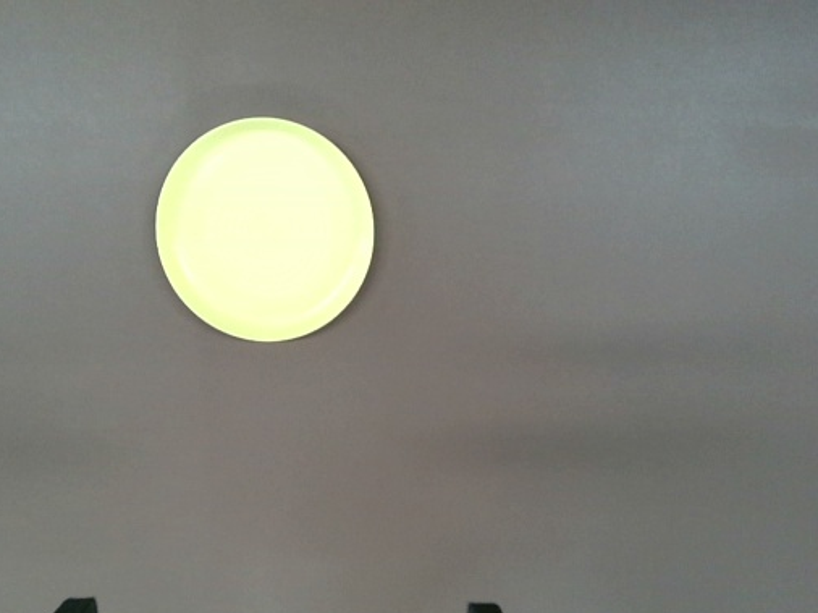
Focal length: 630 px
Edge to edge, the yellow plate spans one hundred eighty-four millimetres.
